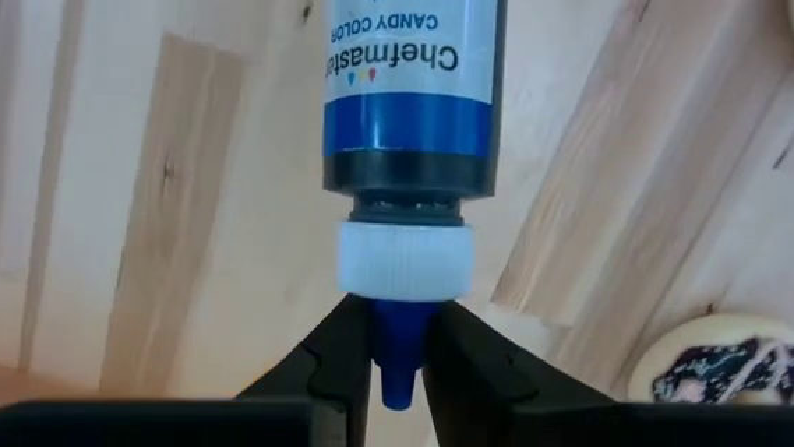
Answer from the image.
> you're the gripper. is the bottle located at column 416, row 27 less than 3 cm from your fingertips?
No.
